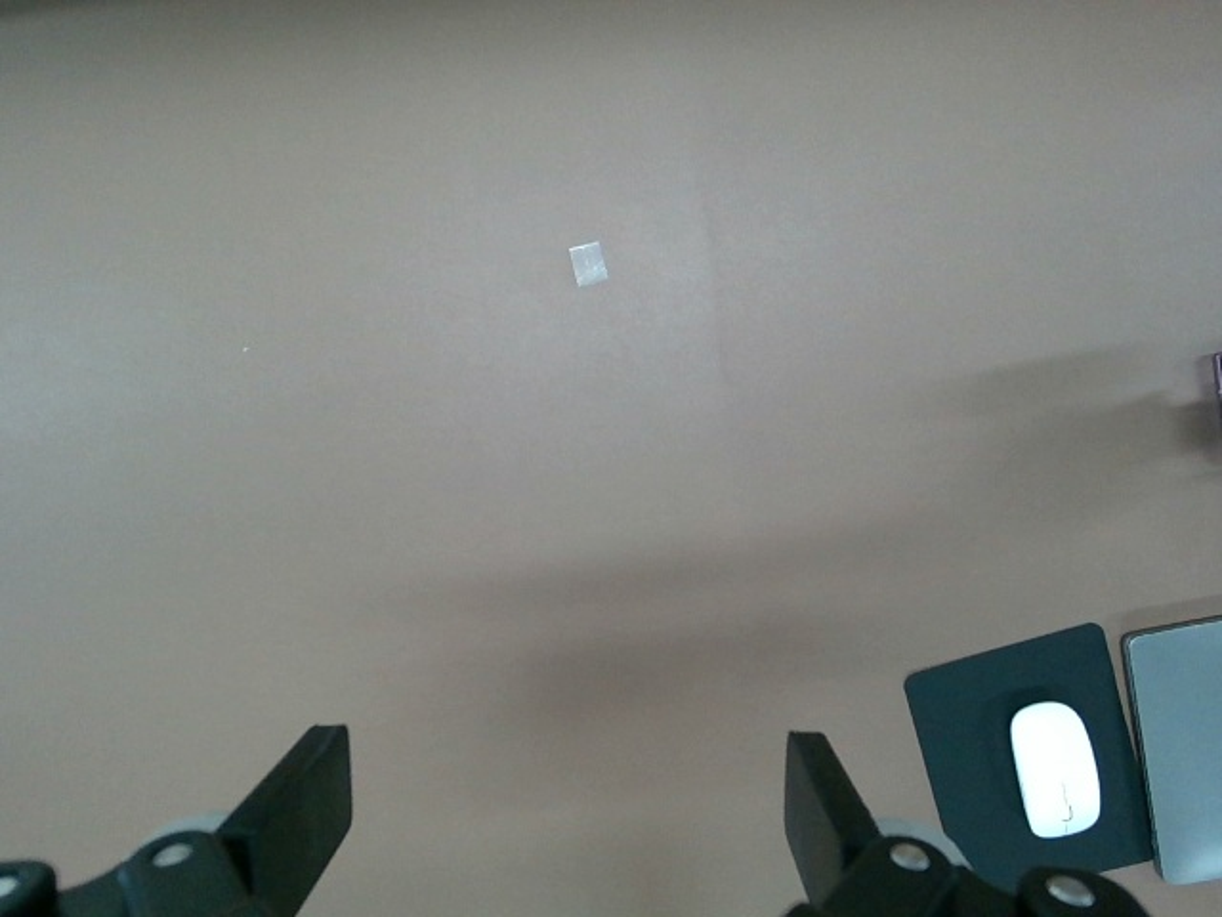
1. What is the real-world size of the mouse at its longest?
Best guess, 11.0 cm.
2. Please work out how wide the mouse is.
Somewhere near 6.1 cm.
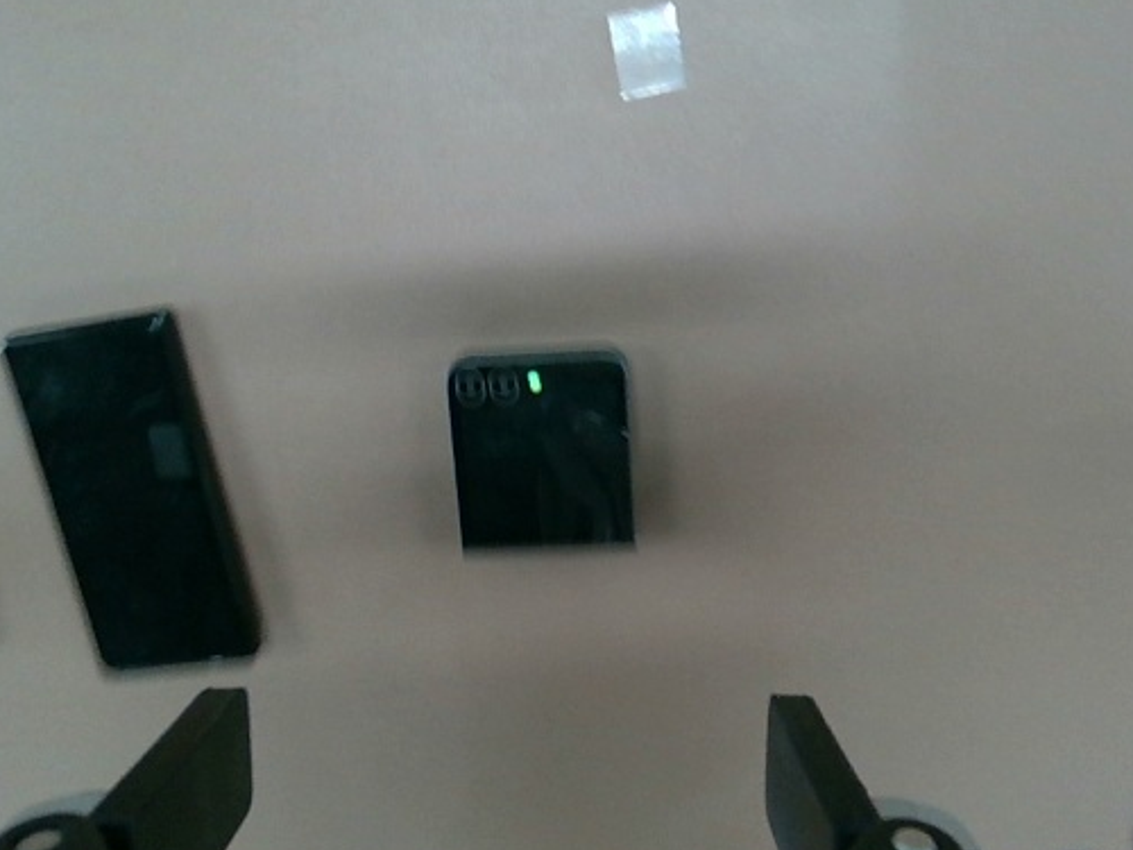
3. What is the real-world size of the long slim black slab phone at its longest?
Best guess, 15.3 cm.
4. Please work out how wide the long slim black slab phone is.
Somewhere near 7.3 cm.
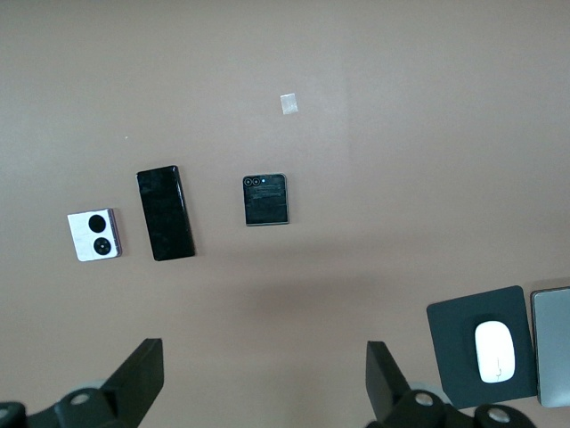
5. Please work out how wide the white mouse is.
Somewhere near 6.2 cm.
